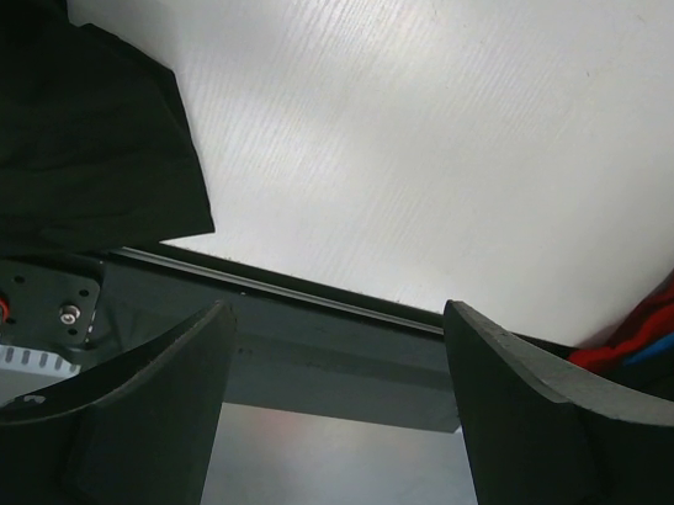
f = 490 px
Please determine how far apart pixel (x=550, y=54) and pixel (x=206, y=228) are.
(A) 552 mm
(B) 255 mm
(B)
Not the pixel distance, the real one: how far is pixel (x=221, y=80) from pixel (x=117, y=296)?
(A) 100 mm
(B) 555 mm
(C) 177 mm
(D) 313 mm
(C)
How far away does pixel (x=221, y=80) sit from the point where this was shot?
(A) 158 mm
(B) 281 mm
(B)
depth of pixel (x=206, y=228)
(A) 185 mm
(B) 332 mm
(B)
Which is further into the scene, pixel (x=420, y=473) or pixel (x=631, y=267)?
(A) pixel (x=420, y=473)
(B) pixel (x=631, y=267)
(A)
Which of these is closer to the viewer: pixel (x=105, y=127) or pixel (x=550, y=54)?
(A) pixel (x=105, y=127)
(B) pixel (x=550, y=54)
(A)
Looking at this photo, what's the depth of pixel (x=117, y=296)?
(A) 354 mm
(B) 750 mm
(C) 1592 mm
(D) 167 mm
(A)
Determine the distance from pixel (x=105, y=127) to pixel (x=631, y=267).
(A) 225 mm
(B) 459 mm
(B)
